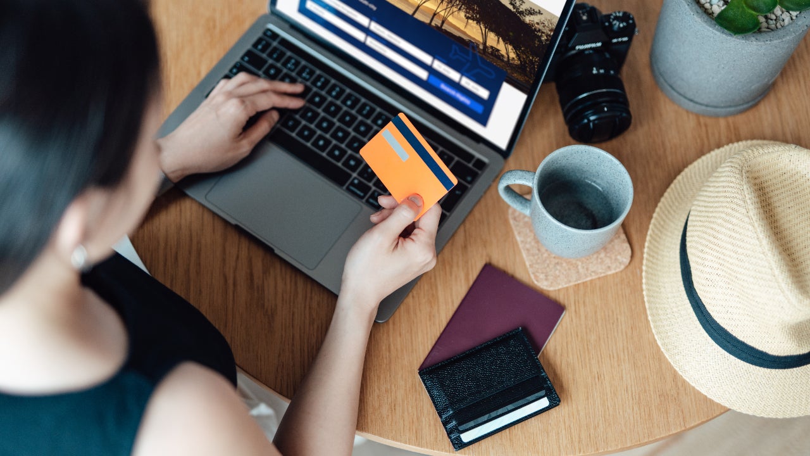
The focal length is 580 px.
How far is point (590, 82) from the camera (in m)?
0.734
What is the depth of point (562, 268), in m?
0.727
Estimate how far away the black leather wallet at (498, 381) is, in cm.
66.8
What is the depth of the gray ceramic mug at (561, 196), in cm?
66.7
